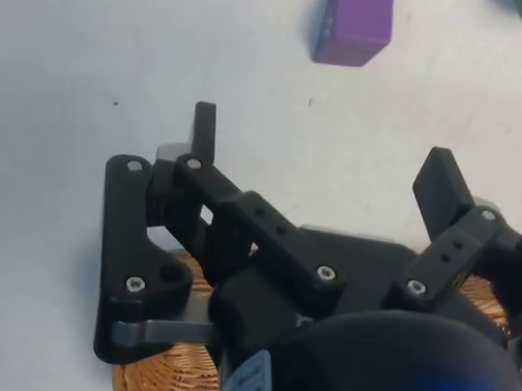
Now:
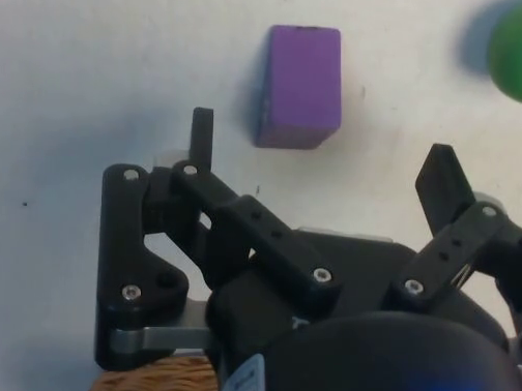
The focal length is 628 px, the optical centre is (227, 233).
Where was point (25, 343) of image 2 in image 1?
[96, 230]
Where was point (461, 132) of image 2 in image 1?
[487, 58]
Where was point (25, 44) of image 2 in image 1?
out of view
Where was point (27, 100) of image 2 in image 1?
[128, 8]
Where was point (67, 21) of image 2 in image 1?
out of view
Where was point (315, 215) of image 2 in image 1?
[356, 127]
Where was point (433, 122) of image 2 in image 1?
[465, 48]
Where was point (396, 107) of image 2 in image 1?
[435, 32]
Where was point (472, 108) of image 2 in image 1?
[499, 37]
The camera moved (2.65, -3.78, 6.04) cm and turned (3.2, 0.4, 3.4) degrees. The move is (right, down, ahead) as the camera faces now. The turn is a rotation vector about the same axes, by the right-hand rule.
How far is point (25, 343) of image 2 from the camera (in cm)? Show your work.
In image 1: (96, 230)
Lens distortion: small
Corrected for the turn = (96, 230) rotated by (-3.2, -0.4, -3.4) degrees = (92, 273)
Disparity in y = 273 − 343 = -70 px
Pixels from centre = 273 − 233 = 40 px
Depth = (focal length × move down − pixels from centre × move ahead) / disparity = (628 × (-3.78) − 40 × 6.04) / (-70) = (-2373.84 − 241.6) / (-70) = -2615.44 / (-70) = 37.4 cm
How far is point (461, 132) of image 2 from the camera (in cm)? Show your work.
In image 1: (487, 58)
Lens distortion: small
Corrected for the turn = (487, 58) rotated by (-3.2, -0.4, -3.4) degrees = (469, 81)
Disparity in y = 81 − 132 = -51 px
Pixels from centre = 81 − 233 = -152 px
Depth = (focal length × move down − pixels from centre × move ahead) / disparity = (628 × (-3.78) − (-152) × 6.04) / (-51) = (-2373.84 − (-918.08)) / (-51) = -1455.76 / (-51) = 28.5 cm
